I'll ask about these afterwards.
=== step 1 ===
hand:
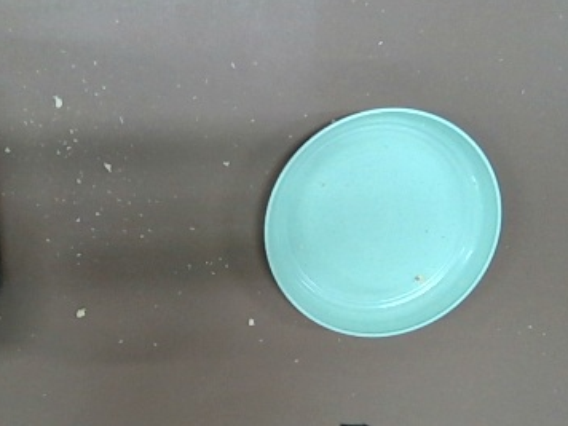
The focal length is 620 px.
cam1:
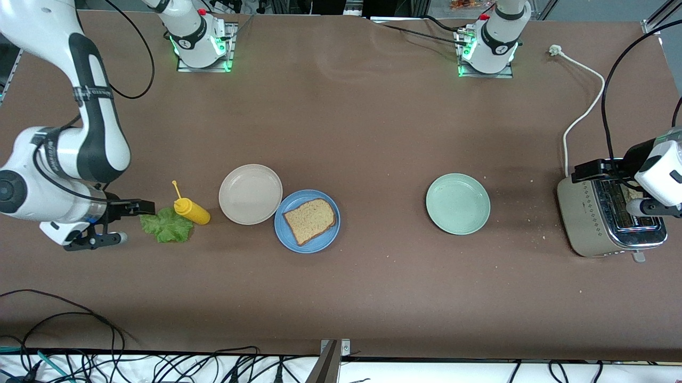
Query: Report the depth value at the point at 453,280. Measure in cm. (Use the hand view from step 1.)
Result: 56.7
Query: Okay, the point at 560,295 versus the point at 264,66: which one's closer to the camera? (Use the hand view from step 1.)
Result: point at 264,66
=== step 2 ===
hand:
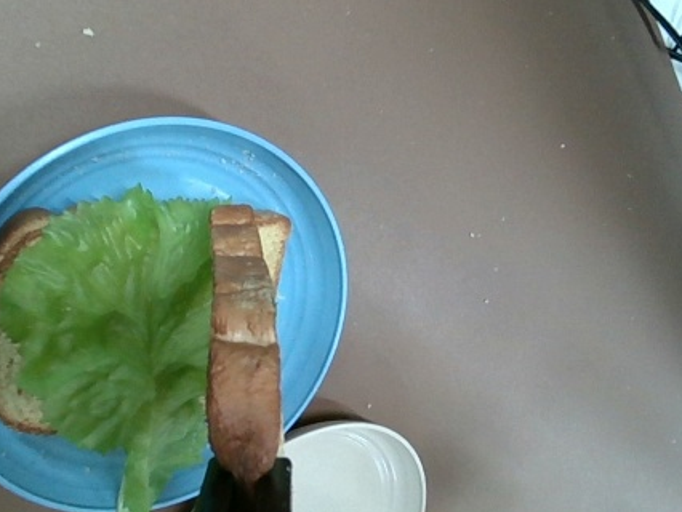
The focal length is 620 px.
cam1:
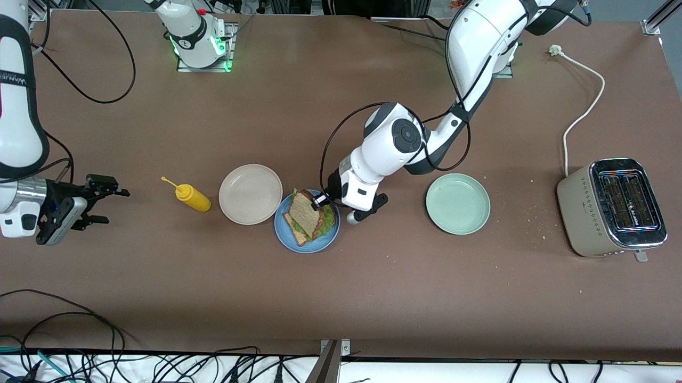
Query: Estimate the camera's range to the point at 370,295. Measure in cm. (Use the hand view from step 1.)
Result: 56.5
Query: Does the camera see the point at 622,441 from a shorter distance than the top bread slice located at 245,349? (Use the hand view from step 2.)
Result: no
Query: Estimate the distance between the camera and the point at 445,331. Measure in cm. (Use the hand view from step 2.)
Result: 44.4
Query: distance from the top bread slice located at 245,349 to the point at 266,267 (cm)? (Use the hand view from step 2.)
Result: 3.1
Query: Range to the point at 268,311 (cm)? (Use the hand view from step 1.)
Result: 55.9
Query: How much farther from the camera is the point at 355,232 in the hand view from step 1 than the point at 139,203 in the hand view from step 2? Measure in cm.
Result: 29.9
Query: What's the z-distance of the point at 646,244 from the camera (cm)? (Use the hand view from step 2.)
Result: 56.7
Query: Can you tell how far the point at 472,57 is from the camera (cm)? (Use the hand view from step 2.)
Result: 38.1
